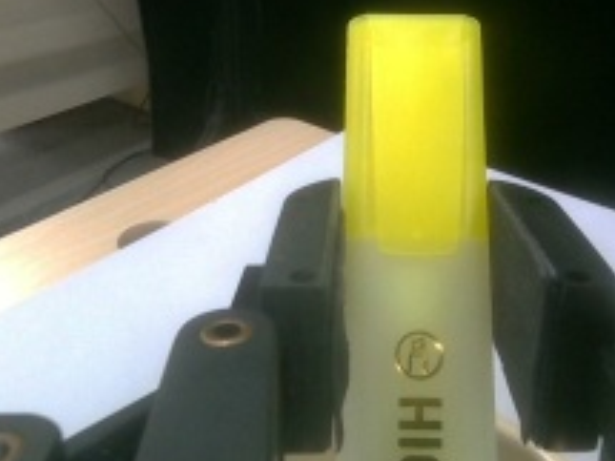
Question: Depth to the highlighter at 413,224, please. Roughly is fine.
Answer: 0.09m.

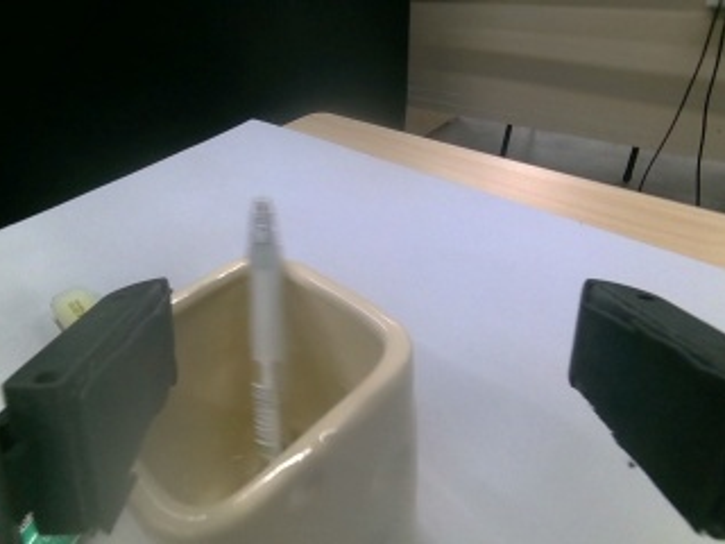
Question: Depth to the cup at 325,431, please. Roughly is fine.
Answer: 0.11m.

